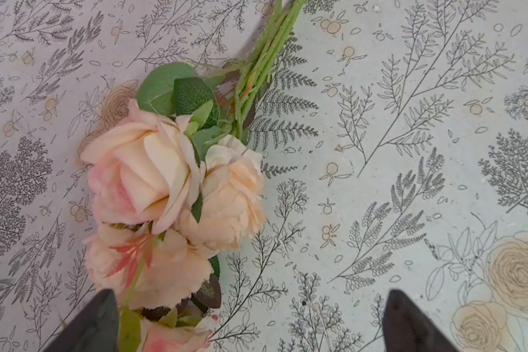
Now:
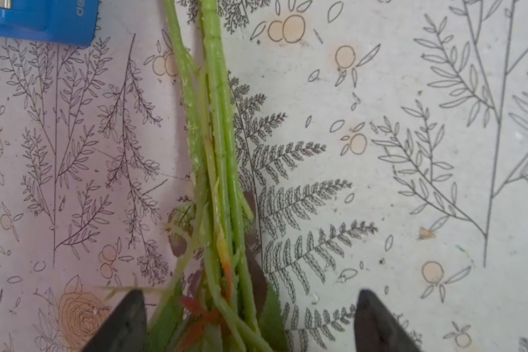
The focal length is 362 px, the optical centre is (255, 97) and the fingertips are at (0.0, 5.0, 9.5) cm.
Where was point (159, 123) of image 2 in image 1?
[241, 31]
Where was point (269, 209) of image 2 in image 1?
[270, 99]
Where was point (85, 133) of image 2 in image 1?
[198, 14]
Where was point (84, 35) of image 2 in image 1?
out of view
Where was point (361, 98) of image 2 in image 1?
[345, 73]
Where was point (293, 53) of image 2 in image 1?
[327, 37]
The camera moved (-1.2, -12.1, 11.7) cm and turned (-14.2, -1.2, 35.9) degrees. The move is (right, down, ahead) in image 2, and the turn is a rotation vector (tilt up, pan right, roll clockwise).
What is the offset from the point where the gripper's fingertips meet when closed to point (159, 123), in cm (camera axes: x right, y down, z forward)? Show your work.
Match in image 1: (241, 31)
Lens distortion: small
Without the rotation = (241, 31) rotated by (14.2, 1.2, -35.9) degrees = (180, -41)
Parallax in y = -41 - 123 = -164 px
Pixels from centre = -41 - 97 = -138 px
Depth = (focal length * move down - pixels from centre * move ahead) / parallax = (362 * (-12.1) - (-138) * 11.7) / (-164) = (-4380.2 - (-1614.6)) / (-164) = -2765.6 / (-164) = 16.9 cm
Right of the camera = (x - centre x) * depth / focal length = (159 - 255) * 16.9 / 362 = -4.5 cm
Down from the camera = (y - centre y) * depth / focal length = (123 - 97) * 16.9 / 362 = 1.2 cm
From the fingertips = (right, down, depth) - fingertips = (-4.5, 1.2, 16.9) - (0.0, 5.0, 9.5) = (-4.5, -3.8, 7.4) cm
Between the fingers? no
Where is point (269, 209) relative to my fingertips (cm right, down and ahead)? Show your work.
Match in image 1: (270, 99)
Lens distortion: small
Without the rotation = (270, 99) rotated by (14.2, 1.2, -35.9) degrees = (248, 1)
Parallax in y = 1 - 209 = -208 px
Pixels from centre = 1 - 97 = -96 px
Depth = (focal length * move down - pixels from centre * move ahead) / parallax = (362 * (-12.1) - (-96) * 11.7) / (-208) = (-4380.2 - (-1123.2)) / (-208) = -3257 / (-208) = 15.7 cm
Right of the camera ~ 0.6 cm
Down from the camera ~ 4.6 cm
From the fingertips = (right, down, depth) - fingertips = (0.6, 4.6, 15.7) - (0.0, 5.0, 9.5) = (0.6, -0.4, 6.2) cm
Between the fingers? no
